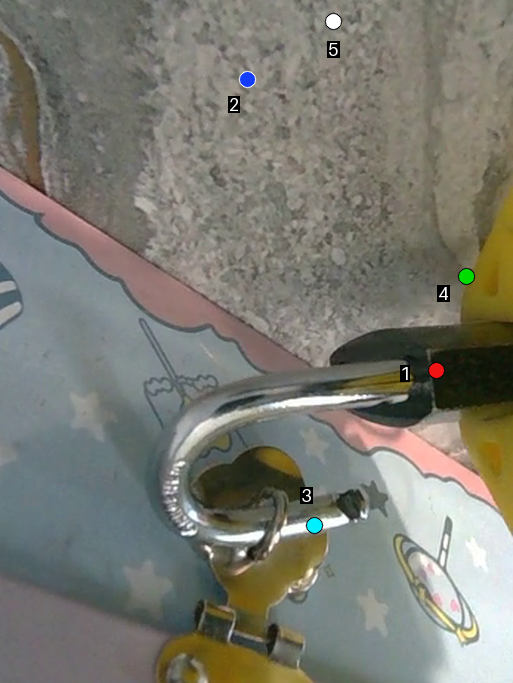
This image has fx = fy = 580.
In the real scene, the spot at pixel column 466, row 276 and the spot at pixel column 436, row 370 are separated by 1.4 inches, point to point.
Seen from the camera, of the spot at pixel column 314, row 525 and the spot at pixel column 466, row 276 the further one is the spot at pixel column 466, row 276.
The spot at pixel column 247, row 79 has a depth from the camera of 3.2 inches.
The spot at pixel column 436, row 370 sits 2.8 inches from the camera.
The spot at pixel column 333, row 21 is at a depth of 3.0 inches.
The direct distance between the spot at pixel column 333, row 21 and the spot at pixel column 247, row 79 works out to 0.5 inches.
